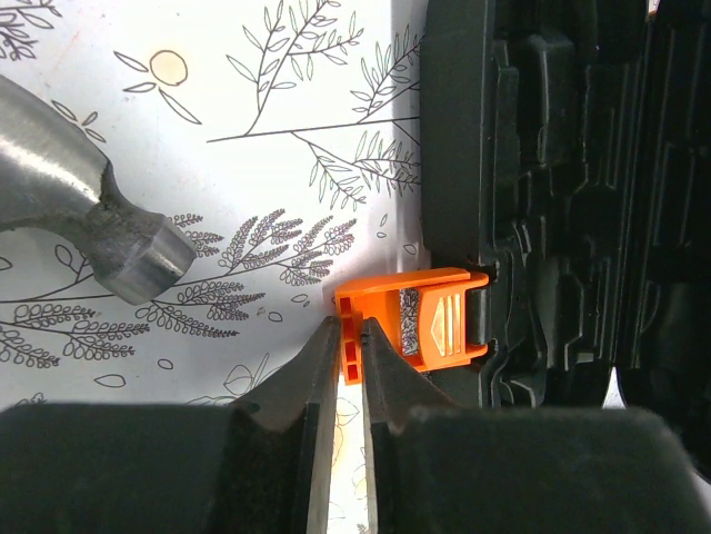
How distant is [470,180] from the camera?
14.1 cm

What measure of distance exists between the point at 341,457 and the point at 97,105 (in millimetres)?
142

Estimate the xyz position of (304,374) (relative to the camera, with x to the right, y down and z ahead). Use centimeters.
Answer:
(-1.2, 2.2, 9.4)

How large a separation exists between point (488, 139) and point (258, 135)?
70 mm

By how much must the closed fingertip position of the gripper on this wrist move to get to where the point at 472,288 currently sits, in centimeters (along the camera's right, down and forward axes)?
(4.4, -1.3, 0.2)

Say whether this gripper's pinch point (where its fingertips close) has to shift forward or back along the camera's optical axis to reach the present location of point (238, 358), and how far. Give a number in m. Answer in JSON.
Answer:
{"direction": "back", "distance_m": 0.020}

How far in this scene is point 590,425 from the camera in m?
0.03

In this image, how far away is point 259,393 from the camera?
3.29 inches

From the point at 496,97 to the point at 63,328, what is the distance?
0.13m

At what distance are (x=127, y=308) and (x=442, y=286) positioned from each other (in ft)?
0.32

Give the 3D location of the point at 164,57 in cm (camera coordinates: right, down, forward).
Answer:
(-4.5, -5.0, 10.0)

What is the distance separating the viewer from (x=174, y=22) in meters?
0.10

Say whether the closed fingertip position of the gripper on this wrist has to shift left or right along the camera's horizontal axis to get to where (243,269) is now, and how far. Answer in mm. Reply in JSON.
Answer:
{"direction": "left", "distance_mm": 29}

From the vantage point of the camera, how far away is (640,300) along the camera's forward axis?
17.8 cm

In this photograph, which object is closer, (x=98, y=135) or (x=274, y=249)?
(x=98, y=135)

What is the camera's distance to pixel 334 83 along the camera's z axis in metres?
0.13

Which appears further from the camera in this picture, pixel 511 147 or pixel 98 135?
pixel 511 147

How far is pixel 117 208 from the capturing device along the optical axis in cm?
8.6

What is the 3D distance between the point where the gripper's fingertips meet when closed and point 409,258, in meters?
0.04

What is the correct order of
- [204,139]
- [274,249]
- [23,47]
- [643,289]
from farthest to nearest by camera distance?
1. [643,289]
2. [274,249]
3. [204,139]
4. [23,47]

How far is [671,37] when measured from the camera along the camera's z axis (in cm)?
14.4

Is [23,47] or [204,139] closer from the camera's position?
[23,47]

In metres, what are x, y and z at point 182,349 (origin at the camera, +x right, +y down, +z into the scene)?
(-0.048, 0.021, 0.117)

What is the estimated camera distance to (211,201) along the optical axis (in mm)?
114

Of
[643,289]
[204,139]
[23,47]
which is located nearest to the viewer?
[23,47]

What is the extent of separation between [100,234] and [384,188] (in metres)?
0.10

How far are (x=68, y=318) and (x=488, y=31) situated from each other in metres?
0.14
